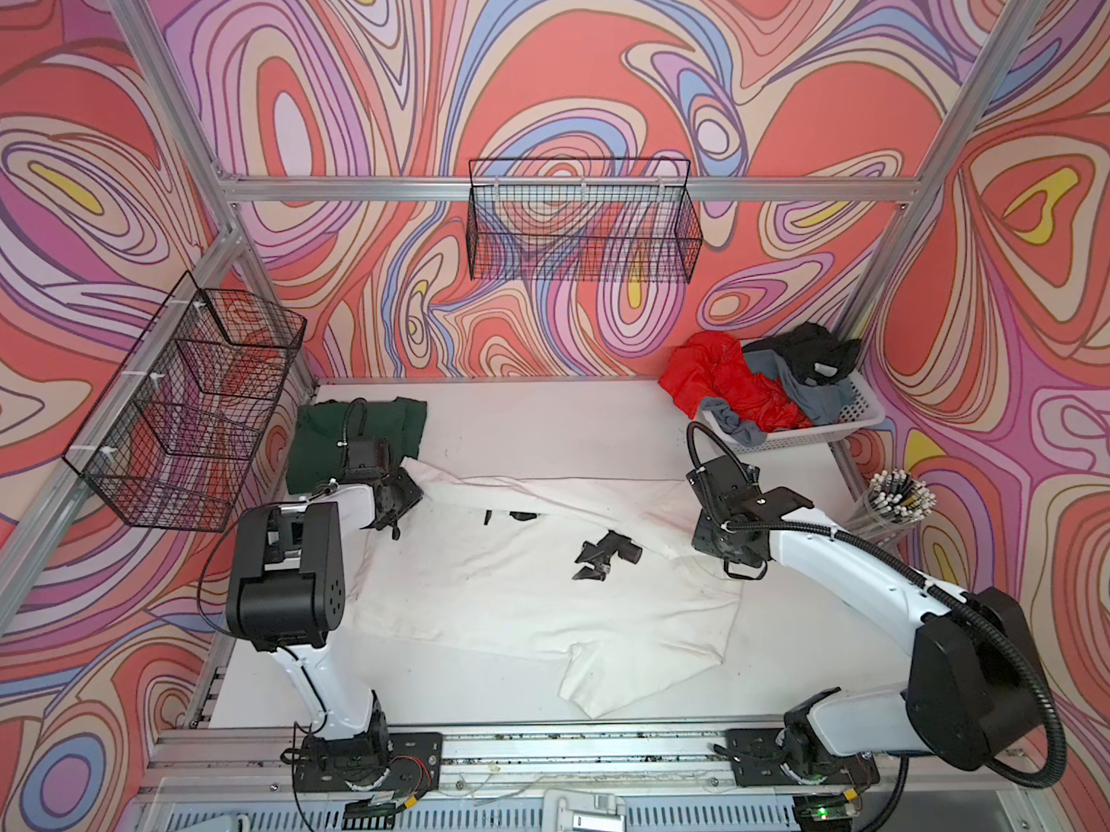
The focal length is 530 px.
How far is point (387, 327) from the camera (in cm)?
118.3
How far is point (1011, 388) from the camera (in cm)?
76.5
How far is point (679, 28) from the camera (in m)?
0.79
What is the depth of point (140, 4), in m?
0.73
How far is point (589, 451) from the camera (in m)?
1.10
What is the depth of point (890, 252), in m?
1.03
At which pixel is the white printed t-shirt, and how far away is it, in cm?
(590, 576), 92.7 cm
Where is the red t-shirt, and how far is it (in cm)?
(696, 368), 109.4 cm
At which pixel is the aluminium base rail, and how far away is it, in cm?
(990, 791), 73.2 cm
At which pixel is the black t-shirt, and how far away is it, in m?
(811, 348), 1.141 m
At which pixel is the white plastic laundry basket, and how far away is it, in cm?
(863, 406), 109.2 cm
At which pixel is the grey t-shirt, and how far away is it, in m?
(815, 400), 1.089 m
